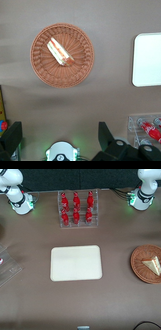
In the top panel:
Seen from the camera, the sandwich at column 60, row 52 lies at a depth of 21 in.
The cream tray at column 157, row 58 lies at roughly 27 in from the camera.
The estimated distance from the surface at column 91, row 71 to the sandwich at column 60, row 52 is 8 in.
Comparing how far the surface at column 106, row 108 and the round reddish-brown basket at column 40, row 68 are from the camera, the nearer is the round reddish-brown basket at column 40, row 68.
Of the surface at column 147, row 153 and the surface at column 23, row 148, the one in front from the camera's view is the surface at column 147, row 153.
Measured from the camera, the surface at column 91, row 71 is 27 in away.
